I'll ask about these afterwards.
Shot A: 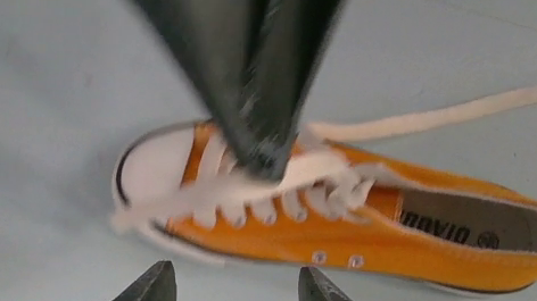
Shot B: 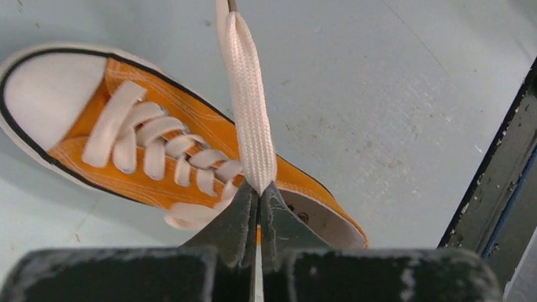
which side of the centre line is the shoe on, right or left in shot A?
right

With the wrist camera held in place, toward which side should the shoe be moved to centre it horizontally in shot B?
right

